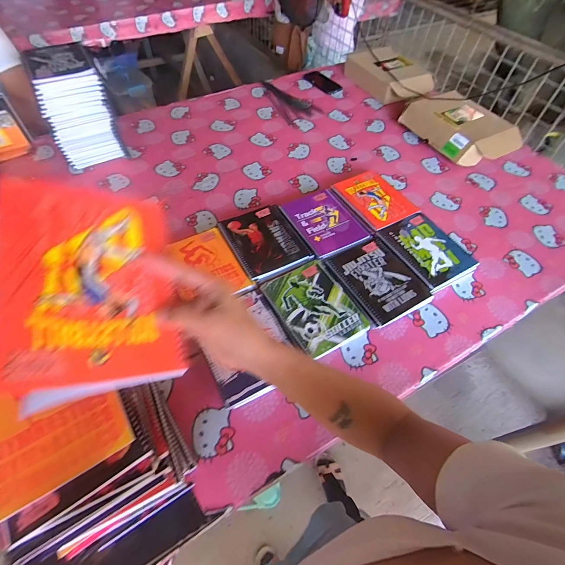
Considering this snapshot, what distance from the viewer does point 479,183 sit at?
1067 millimetres

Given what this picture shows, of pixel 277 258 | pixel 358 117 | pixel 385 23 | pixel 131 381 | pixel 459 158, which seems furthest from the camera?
pixel 385 23

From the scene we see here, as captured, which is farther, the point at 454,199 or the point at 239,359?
the point at 454,199

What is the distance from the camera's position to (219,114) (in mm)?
1227

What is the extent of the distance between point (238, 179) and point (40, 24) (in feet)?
5.765

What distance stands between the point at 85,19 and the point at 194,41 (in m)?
0.617

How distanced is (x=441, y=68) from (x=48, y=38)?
6.281 ft

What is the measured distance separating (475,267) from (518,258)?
0.172 meters

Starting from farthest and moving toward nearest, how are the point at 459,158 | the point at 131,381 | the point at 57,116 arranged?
the point at 459,158 > the point at 57,116 > the point at 131,381

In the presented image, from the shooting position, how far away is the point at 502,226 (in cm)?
96.0

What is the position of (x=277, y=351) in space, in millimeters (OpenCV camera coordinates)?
(-6, 72, 350)

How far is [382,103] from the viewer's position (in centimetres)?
128.0

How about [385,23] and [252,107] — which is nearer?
[252,107]

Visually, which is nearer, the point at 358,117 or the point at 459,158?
the point at 459,158

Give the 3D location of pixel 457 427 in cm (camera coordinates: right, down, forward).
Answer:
(83.0, 68.9, 157.4)

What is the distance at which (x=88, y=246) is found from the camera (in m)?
0.328

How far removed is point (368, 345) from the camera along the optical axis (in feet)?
2.305

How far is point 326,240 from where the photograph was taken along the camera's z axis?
841 mm

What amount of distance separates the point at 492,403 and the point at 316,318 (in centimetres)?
146.7

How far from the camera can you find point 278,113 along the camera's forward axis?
1234mm

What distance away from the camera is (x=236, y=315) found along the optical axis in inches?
13.29

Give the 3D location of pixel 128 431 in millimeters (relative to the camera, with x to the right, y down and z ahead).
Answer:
(-179, 173, 385)

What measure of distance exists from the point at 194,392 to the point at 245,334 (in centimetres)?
35.3
